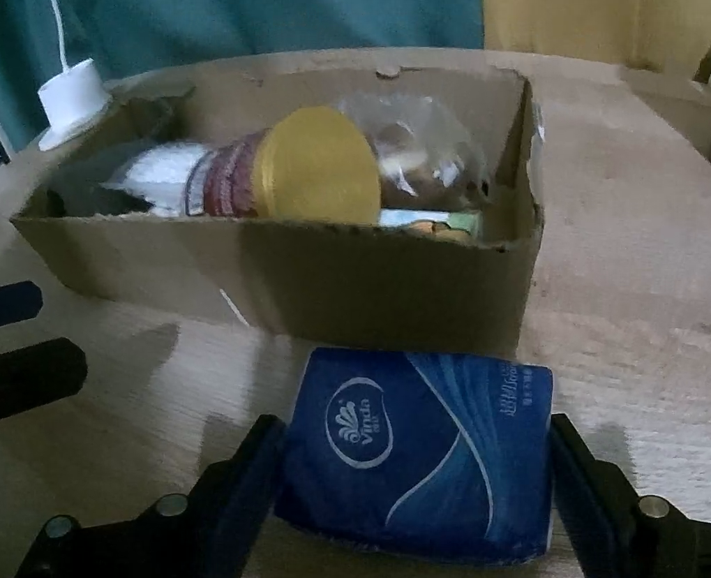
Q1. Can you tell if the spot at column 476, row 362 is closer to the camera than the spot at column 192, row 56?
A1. Yes

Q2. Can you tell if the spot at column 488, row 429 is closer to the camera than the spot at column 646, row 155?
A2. Yes

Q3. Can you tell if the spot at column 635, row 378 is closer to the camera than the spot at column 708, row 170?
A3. Yes

